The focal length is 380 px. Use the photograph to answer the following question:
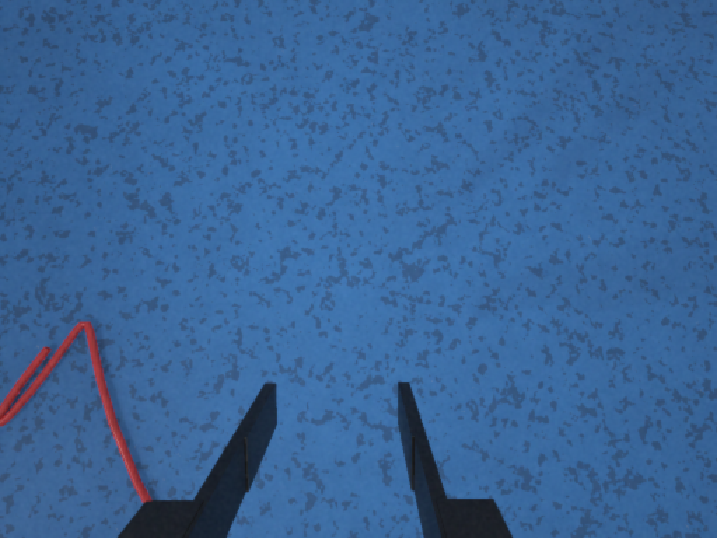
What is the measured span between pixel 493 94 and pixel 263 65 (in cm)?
18.7

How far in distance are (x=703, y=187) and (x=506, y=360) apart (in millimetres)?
213

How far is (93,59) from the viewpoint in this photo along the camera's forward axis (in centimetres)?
30.4

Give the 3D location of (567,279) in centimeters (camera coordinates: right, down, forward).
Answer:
(15.3, 0.8, 28.0)

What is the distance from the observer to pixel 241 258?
275 mm

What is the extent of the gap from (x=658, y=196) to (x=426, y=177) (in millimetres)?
181

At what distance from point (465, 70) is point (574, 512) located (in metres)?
0.331

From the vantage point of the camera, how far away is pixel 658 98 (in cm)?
31.4

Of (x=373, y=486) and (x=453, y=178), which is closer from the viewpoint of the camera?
(x=373, y=486)

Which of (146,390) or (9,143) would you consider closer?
(146,390)

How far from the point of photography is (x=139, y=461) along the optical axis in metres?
0.246

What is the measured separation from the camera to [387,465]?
25.0 cm

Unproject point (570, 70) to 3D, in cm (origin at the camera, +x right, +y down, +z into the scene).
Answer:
(17.6, -16.4, 31.7)

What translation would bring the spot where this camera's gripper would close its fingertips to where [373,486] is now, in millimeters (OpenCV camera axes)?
(19, 83, 82)

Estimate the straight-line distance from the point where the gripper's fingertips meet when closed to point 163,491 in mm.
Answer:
161

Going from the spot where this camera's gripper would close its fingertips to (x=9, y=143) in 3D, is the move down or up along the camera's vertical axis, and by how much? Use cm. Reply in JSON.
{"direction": "up", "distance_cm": 15.2}

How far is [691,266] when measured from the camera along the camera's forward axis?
0.936 feet

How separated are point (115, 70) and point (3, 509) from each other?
12.36 inches

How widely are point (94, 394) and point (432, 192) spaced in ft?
0.895

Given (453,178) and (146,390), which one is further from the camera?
(453,178)

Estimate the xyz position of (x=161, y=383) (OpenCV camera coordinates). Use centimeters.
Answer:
(-13.2, 7.6, 25.6)

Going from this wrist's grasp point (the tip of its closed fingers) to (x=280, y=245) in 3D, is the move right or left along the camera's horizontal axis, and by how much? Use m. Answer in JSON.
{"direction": "left", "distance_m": 0.047}

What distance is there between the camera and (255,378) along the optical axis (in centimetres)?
25.9

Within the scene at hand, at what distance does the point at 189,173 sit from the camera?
0.287 metres

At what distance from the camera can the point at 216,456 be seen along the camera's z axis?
248 mm
